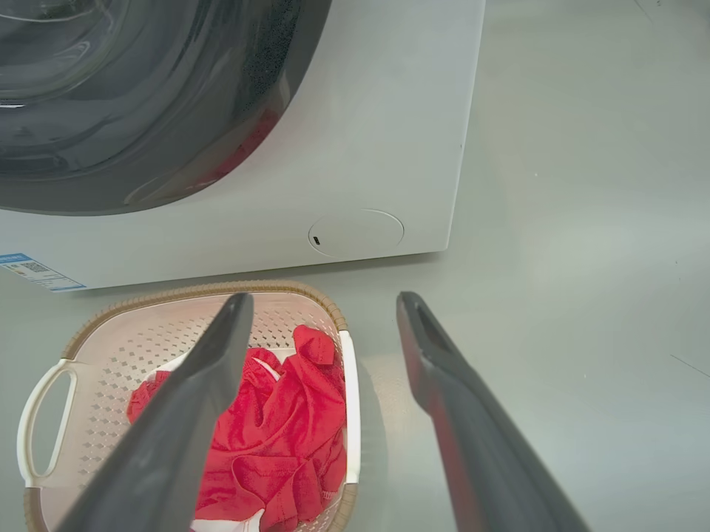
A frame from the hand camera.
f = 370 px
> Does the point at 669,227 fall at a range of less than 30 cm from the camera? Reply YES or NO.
NO.
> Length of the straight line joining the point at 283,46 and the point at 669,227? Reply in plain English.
51.2 cm
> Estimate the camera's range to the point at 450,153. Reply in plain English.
Depth: 34.0 cm.
